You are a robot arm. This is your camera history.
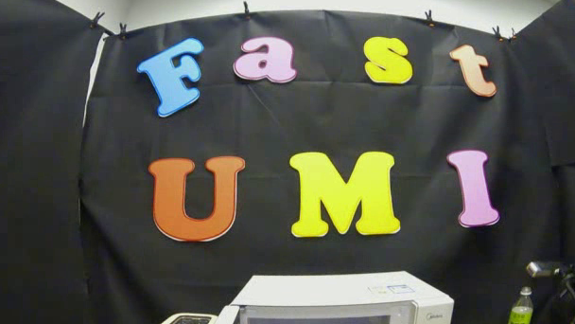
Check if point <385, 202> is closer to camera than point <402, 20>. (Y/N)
Y.

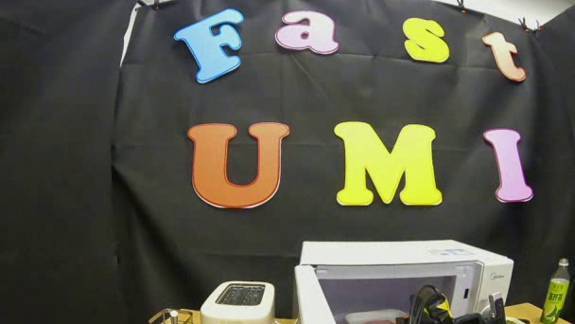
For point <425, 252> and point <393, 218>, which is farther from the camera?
Point <393, 218>.

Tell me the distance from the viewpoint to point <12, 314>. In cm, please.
42.4 cm.

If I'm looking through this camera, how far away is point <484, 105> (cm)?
94.0 cm.

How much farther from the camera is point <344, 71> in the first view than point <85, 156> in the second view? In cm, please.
27.6 cm.

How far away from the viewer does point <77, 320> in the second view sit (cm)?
60.1 cm.

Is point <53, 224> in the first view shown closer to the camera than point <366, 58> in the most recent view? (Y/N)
Y.

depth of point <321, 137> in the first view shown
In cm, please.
98.4 cm.

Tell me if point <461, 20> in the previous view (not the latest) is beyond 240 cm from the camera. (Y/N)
N.

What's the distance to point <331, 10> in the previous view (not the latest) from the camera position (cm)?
112.6 cm.

